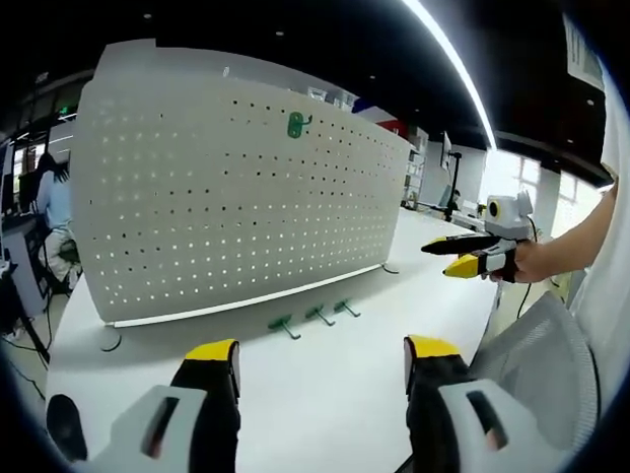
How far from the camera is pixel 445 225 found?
5.073ft

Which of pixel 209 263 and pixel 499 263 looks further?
pixel 209 263

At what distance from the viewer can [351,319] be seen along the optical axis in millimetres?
371

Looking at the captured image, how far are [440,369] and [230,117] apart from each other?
33.3cm

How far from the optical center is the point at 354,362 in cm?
26.9

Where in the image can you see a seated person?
(48, 206)

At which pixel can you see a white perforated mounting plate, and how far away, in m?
[226,186], 0.282 m

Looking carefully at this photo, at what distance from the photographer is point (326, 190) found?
395 mm

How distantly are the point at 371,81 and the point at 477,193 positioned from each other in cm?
375.0

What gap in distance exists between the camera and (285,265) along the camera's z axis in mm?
397

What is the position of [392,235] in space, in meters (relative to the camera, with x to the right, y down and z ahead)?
(0.227, -0.002, 0.604)

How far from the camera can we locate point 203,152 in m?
0.244

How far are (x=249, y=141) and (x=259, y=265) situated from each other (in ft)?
0.668

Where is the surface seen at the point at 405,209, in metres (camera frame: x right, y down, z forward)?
(0.918, -0.278, 2.041)

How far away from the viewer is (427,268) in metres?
0.643

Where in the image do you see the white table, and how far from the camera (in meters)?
(327, 389), 0.222 meters

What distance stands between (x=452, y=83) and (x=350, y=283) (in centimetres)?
377.5

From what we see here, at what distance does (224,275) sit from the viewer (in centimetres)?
32.5

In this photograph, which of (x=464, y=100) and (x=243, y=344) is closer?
(x=243, y=344)

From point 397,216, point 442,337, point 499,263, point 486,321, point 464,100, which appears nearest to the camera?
point 499,263
